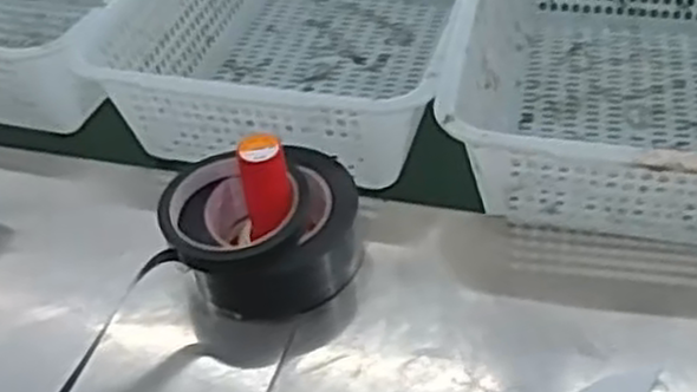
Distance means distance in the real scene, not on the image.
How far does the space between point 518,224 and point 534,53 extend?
0.26 m

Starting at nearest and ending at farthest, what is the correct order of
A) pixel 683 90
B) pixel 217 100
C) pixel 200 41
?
pixel 217 100 → pixel 683 90 → pixel 200 41

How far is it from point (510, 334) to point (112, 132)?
1.463ft

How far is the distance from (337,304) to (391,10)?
427 millimetres

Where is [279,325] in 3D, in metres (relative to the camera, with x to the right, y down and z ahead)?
(-0.046, 0.086, 0.596)

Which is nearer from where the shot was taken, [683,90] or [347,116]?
[347,116]

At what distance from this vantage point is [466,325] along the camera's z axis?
1.915 feet

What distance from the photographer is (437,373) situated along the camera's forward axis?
55.2cm

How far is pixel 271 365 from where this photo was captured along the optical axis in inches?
22.27

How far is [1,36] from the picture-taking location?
0.96m

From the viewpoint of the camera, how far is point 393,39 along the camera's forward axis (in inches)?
35.30

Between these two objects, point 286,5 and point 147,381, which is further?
point 286,5

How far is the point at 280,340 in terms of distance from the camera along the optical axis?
582 mm

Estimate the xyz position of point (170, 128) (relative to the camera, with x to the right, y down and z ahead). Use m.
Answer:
(-0.147, -0.056, 0.731)

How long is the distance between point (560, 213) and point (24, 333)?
38.5 centimetres

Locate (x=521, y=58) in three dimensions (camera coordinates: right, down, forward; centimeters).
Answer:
(16.6, -13.2, 84.1)

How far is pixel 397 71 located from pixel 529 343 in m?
0.36

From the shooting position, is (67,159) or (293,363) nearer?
(293,363)

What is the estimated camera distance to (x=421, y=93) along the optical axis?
0.63 m

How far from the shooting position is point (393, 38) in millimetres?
898

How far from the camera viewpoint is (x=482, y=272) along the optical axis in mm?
659

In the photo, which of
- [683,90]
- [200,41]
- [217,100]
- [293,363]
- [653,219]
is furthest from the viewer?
[200,41]

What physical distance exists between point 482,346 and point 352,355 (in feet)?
0.27
